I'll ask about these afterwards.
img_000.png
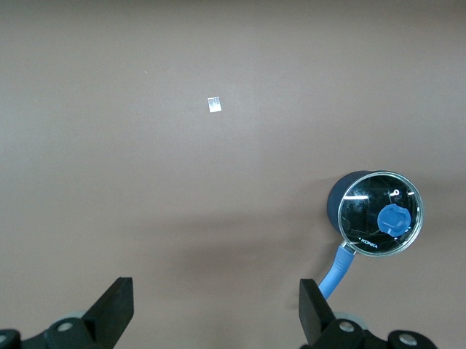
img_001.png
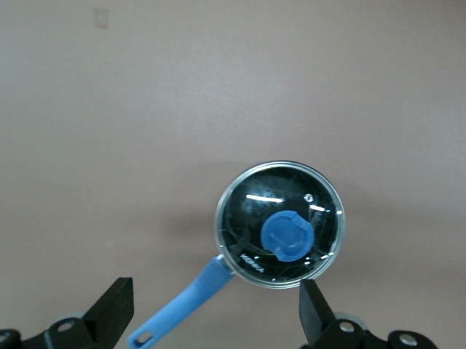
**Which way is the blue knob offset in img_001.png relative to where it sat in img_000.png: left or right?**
Left

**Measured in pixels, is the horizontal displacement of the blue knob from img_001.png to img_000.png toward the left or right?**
Right

